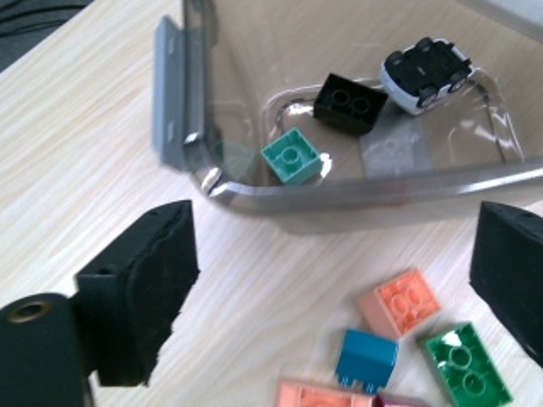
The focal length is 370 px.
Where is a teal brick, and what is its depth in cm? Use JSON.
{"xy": [291, 155], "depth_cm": 27.1}
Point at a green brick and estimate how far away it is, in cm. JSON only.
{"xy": [455, 348], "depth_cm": 22.2}
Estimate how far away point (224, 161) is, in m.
0.174
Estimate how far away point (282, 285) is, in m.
0.261
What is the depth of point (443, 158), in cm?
28.2
